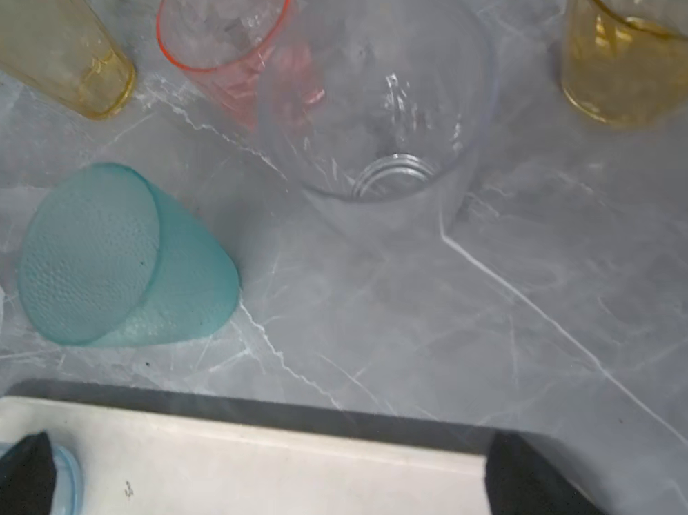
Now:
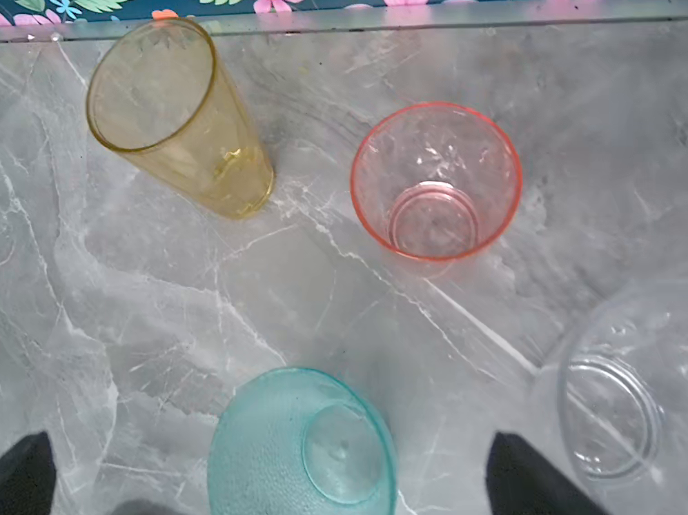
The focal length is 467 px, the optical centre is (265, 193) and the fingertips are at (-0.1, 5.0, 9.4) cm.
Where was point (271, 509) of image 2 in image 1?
[67, 254]
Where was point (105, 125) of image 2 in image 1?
out of view
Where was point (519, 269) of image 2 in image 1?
[345, 108]
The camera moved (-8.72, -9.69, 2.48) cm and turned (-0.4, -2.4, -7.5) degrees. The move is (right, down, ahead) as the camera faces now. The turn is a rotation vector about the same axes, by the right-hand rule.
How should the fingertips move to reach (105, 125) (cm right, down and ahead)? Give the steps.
Match in image 1: out of view, so can't triangulate
Depth by eye ≈ 27.4 cm
Right of the camera ≈ -9.5 cm
Down from the camera ≈ -3.8 cm
Offset = (right, down, depth) - fingertips = (-9.5, -3.8, 27.4) - (-0.1, 5.0, 9.4) = (-9.4, -8.8, 18.0) cm
Between the fingers? no
